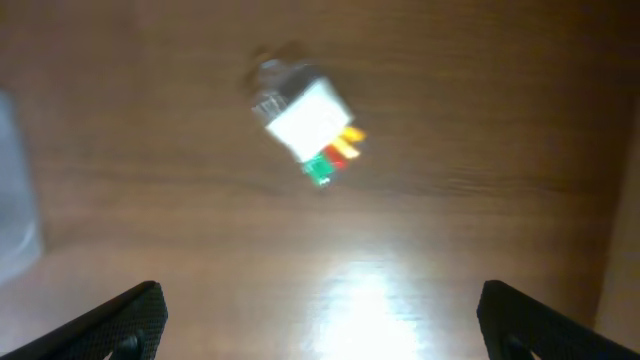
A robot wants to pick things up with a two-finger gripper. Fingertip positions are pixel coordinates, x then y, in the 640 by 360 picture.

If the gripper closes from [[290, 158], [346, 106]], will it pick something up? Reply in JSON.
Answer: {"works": true}

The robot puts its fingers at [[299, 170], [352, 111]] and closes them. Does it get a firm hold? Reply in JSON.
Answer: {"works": true}

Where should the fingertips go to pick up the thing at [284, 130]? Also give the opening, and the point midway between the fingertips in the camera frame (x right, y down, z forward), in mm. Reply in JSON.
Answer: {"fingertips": [[283, 156], [344, 98]], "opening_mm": 86, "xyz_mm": [-3, -53, 334]}

